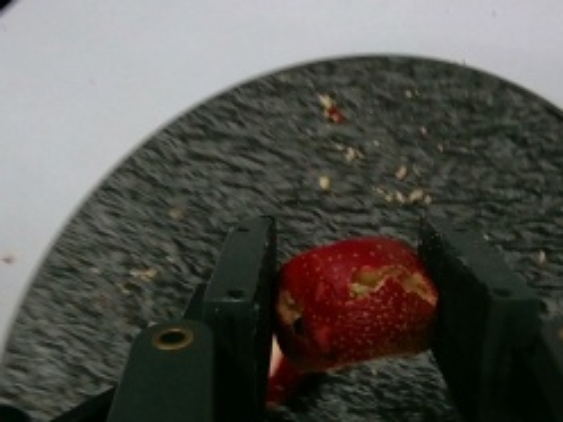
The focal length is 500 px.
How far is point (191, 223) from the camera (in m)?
0.190
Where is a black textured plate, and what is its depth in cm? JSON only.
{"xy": [511, 171], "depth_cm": 14.9}
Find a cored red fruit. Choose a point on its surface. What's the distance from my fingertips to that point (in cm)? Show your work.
Where the fingertips would meet: at (346, 241), depth ≈ 11.2 cm
Cored red fruit: at (357, 298), depth ≈ 8.2 cm
Ahead = object depth - fingertip depth = 8.2 - 11.2 = -3.0 cm
Right of the fingertips ≈ -0.1 cm
Down from the fingertips ≈ 0.8 cm
Distance = sqrt(ahead^2 + right^2 + down^2) = sqrt((-3.0)^2 + (-0.1)^2 + 0.8^2) = 3.1 cm
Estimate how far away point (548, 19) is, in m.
0.198
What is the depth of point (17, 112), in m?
0.313
